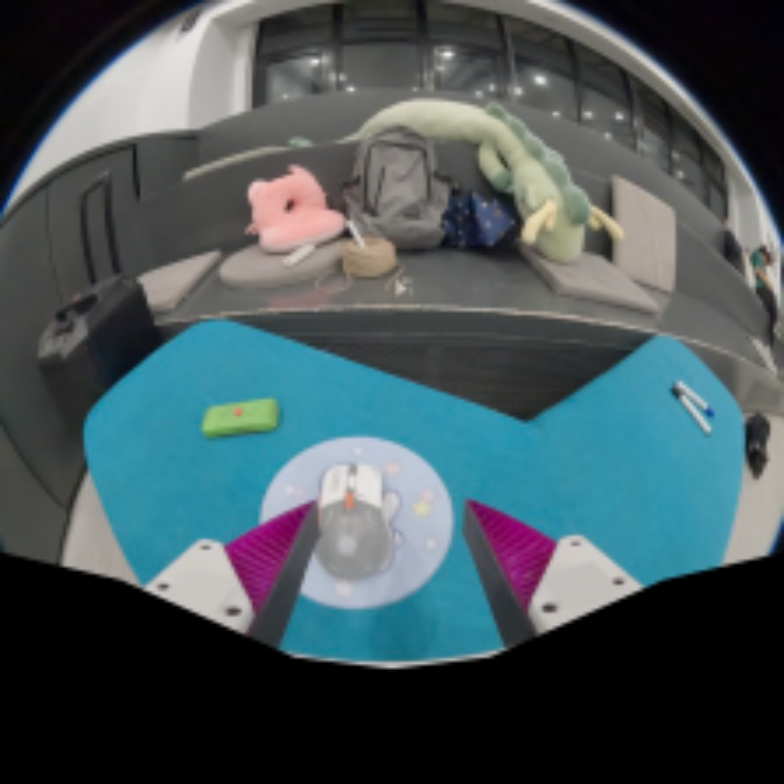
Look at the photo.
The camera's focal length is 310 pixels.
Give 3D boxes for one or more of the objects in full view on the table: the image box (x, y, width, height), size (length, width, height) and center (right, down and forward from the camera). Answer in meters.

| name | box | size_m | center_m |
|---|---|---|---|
| green case | [203, 399, 77, 39] | [0.111, 0.045, 0.022] | [-0.203, 0.039, 0.375] |

